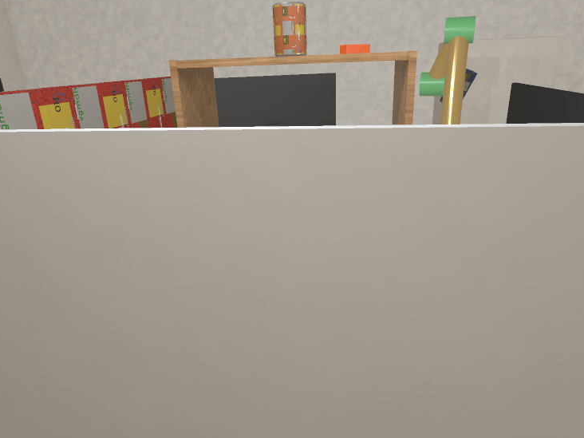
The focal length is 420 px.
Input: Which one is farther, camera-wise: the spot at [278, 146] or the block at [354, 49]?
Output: the block at [354, 49]
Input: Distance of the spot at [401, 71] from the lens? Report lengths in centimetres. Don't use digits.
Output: ninety centimetres
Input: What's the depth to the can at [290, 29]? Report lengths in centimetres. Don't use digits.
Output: ninety-two centimetres
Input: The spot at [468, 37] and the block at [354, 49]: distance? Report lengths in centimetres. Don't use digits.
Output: eighty-one centimetres
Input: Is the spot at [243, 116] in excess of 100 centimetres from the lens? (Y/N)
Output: Y
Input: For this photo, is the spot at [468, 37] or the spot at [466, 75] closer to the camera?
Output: the spot at [468, 37]
